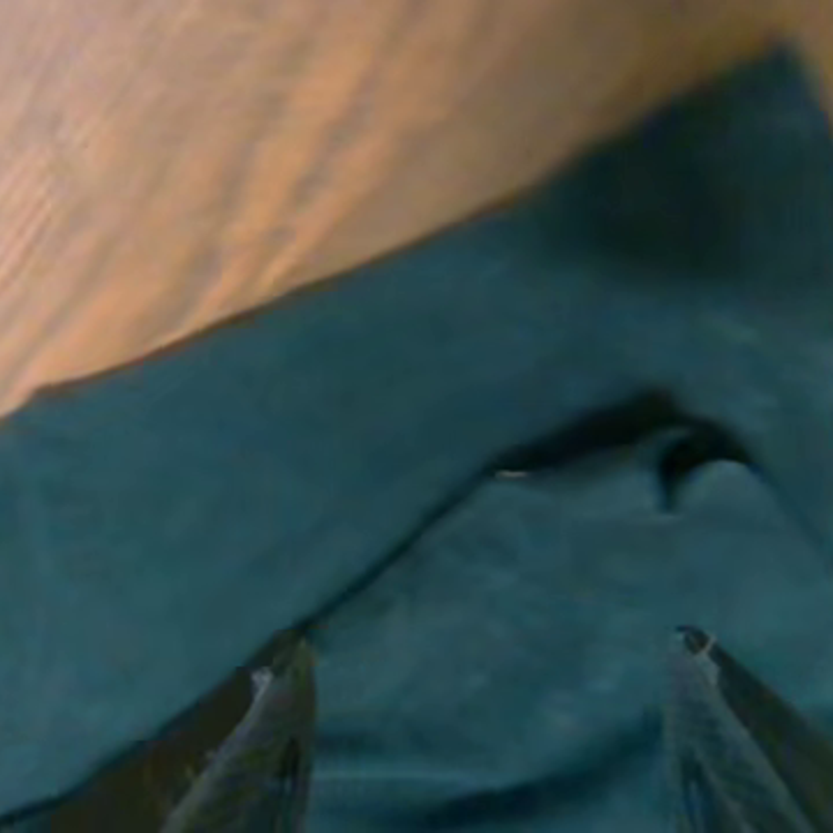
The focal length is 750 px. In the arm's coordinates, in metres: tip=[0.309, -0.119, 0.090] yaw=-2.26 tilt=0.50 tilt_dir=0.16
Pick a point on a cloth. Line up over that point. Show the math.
Cloth: at (558, 440)
Where the gripper would land: (644, 513)
Gap right in the picture ≈ -0.023 m
Gap up in the picture ≈ 0.017 m
Picture right, in the arm's axes = (cos(yaw), sin(yaw)) = (cos(-2.26), sin(-2.26)) = (-0.636, -0.772)
Picture up, in the arm's axes = (-sin(yaw), cos(yaw)) = (0.772, -0.636)
Move = gap right · picture right + gap up · picture up = -0.023 · (-0.636, -0.772) + 0.017 · (0.772, -0.636) = (0.028, 0.007) m
New position = tip + move = (0.309, -0.119) + (0.028, 0.007) = (0.337, -0.112) m
Distance to move = √(0.028² + 0.007²) = 0.029 m
Lined up to begin with (within 0.02 m)? 0.029 ≥ 0.02, so no
